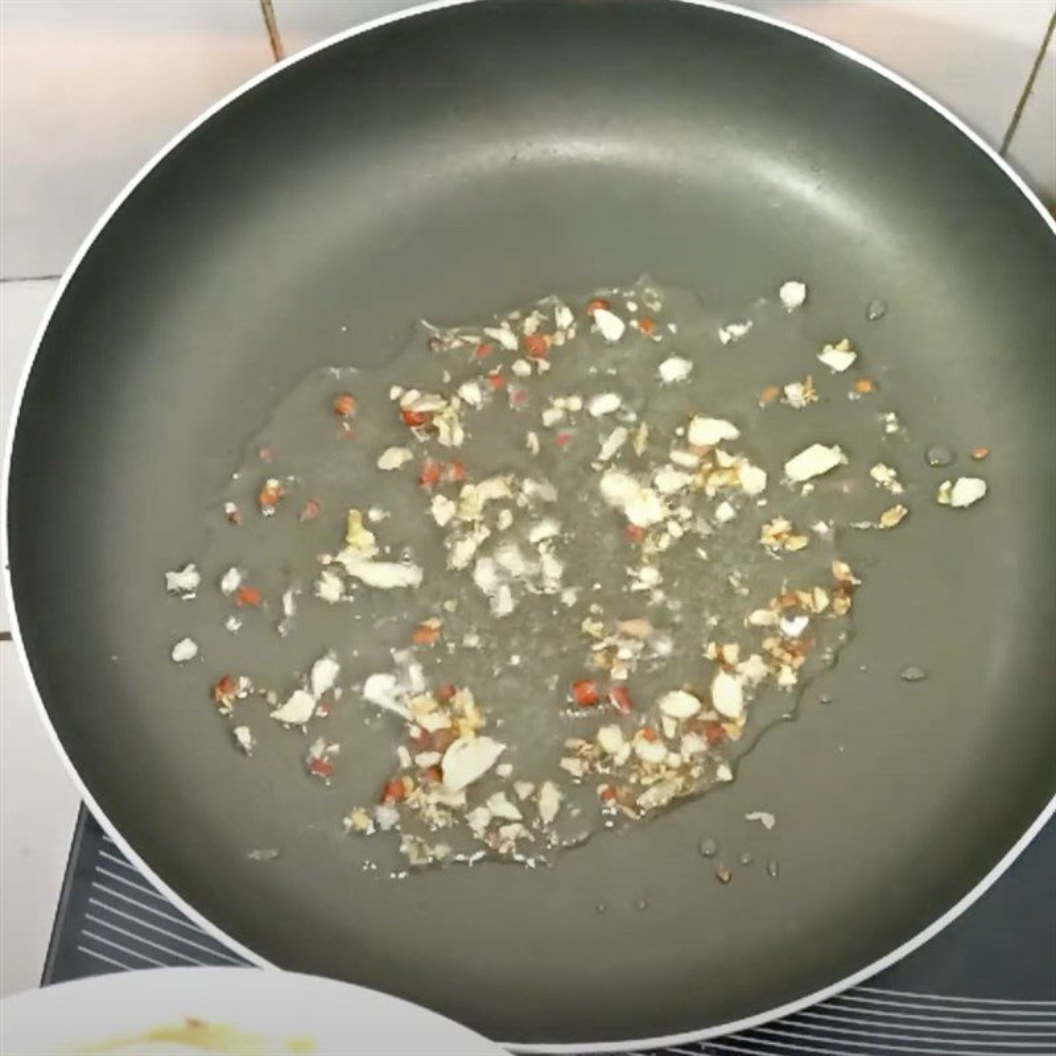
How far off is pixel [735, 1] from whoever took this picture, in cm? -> approximately 50.9 cm
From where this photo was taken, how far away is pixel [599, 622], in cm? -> approximately 49.3 cm
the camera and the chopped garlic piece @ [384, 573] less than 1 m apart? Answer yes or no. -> yes
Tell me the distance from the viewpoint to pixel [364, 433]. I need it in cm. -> approximately 50.9 cm
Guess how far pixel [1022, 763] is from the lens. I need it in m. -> approximately 0.485 m
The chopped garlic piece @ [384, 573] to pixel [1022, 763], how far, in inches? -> approximately 6.7 in
